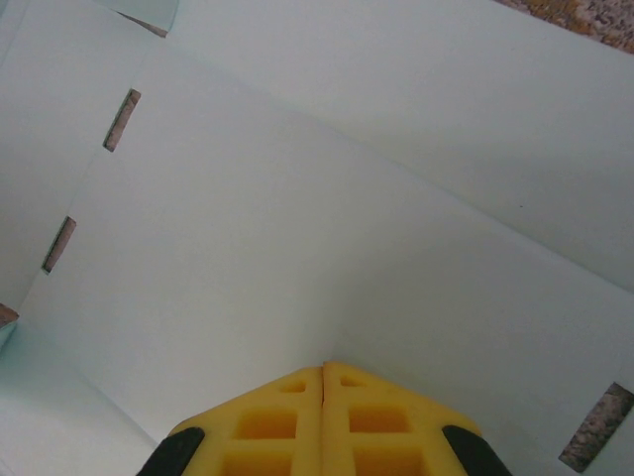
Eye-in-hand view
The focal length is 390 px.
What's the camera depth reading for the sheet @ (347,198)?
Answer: 0.098 m
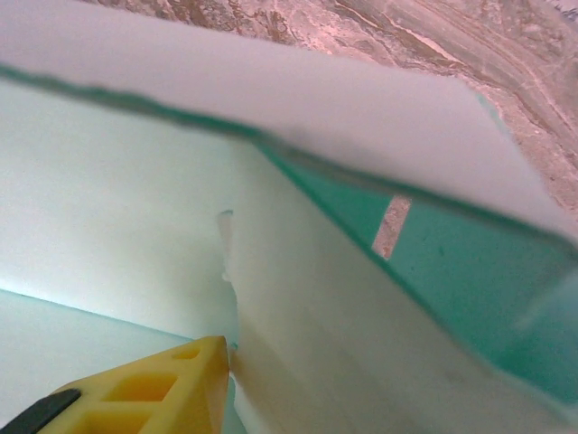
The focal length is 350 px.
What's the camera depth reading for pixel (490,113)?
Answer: 0.276 m
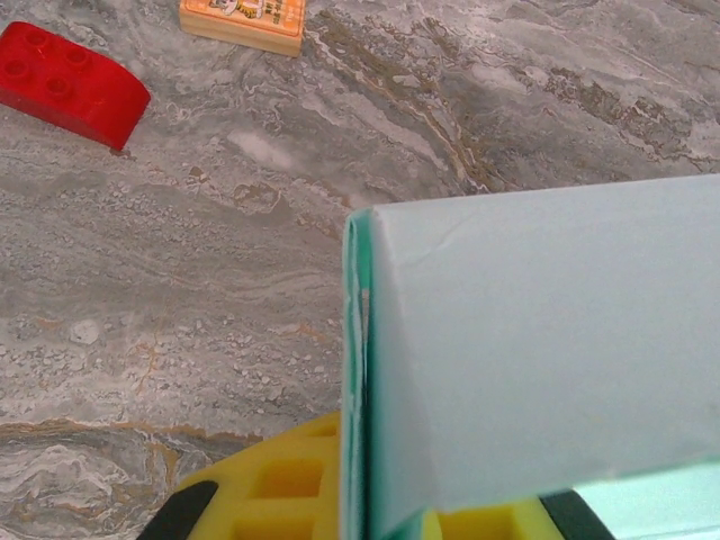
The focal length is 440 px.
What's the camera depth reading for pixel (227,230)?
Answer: 0.208 m
